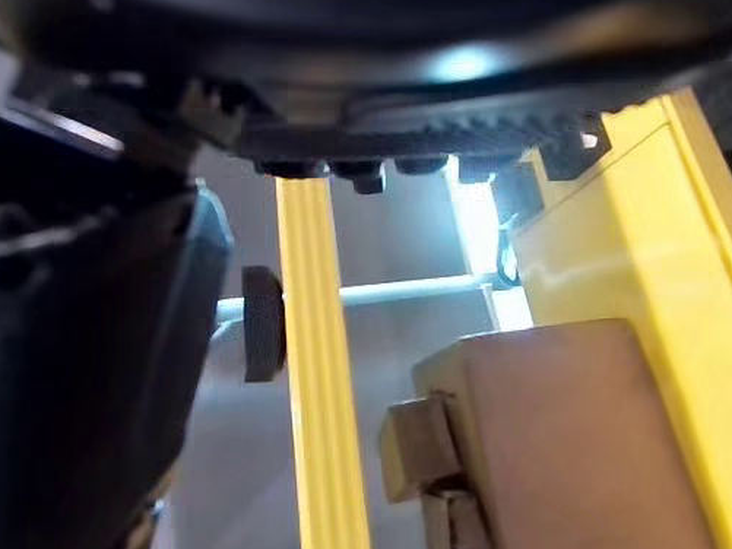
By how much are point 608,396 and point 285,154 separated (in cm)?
69.8

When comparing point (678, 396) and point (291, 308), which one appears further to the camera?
point (678, 396)

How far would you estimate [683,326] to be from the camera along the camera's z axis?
0.632 m

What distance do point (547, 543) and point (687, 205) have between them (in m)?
0.473

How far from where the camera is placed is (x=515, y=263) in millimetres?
964

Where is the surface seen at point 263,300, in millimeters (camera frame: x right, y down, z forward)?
(-121, 31, 516)

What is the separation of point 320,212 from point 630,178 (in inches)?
20.52

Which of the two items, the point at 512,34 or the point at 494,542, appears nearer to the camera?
the point at 512,34

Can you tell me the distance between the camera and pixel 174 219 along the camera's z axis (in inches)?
2.33

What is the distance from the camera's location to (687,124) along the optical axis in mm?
591

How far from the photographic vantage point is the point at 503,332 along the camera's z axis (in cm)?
62.4

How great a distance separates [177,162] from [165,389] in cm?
3.3

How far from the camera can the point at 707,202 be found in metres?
0.578

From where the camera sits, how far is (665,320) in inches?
25.79

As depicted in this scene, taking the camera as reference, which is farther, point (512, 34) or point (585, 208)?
point (585, 208)

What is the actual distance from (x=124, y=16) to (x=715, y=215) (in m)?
0.704

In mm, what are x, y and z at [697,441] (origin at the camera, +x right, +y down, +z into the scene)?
(450, 227, 629)

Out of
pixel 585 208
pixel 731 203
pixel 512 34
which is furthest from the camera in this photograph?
pixel 585 208

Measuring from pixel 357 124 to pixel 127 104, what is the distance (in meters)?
0.033

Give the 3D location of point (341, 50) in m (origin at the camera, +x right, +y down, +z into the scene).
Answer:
(-0.003, -0.027, 0.052)

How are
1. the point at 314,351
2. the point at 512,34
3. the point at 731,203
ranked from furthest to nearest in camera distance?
the point at 731,203 > the point at 314,351 > the point at 512,34

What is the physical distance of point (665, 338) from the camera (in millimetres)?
658

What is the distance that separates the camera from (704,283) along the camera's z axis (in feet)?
1.957
